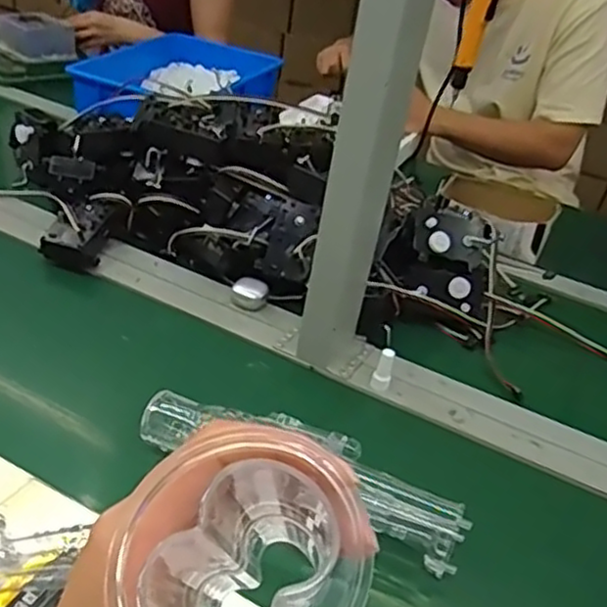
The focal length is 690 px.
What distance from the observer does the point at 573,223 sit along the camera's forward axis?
1.321m

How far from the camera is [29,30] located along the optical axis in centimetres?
146.0

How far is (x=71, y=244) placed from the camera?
2.826ft

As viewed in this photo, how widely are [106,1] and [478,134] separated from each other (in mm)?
932

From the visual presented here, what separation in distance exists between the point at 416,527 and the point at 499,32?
114.1 cm

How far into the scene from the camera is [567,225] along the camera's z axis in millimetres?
1309

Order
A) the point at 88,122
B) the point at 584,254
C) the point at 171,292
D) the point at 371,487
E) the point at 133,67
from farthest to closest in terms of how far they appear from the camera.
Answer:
1. the point at 133,67
2. the point at 584,254
3. the point at 88,122
4. the point at 171,292
5. the point at 371,487

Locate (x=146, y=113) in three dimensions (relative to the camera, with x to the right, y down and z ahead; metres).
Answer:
(-0.219, -0.263, 0.976)

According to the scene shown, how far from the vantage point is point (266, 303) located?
0.886m

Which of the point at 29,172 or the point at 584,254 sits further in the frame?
the point at 584,254

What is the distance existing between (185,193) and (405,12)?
45.8 cm

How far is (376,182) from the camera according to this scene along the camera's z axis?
0.689m

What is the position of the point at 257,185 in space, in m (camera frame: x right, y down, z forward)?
(-0.060, -0.154, 0.921)

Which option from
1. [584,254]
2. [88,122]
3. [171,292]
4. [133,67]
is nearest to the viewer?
[171,292]

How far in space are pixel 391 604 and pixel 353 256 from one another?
34.2 centimetres

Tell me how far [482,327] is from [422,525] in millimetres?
374

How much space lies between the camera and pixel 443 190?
1.160 meters

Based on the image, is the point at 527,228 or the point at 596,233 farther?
the point at 596,233

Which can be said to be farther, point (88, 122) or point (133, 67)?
point (133, 67)

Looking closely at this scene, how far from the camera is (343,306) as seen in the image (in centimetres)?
75.3

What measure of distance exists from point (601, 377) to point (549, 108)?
67.1 centimetres

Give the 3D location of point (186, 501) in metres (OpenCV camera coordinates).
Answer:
(-0.033, 0.055, 0.187)

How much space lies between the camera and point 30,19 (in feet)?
4.830
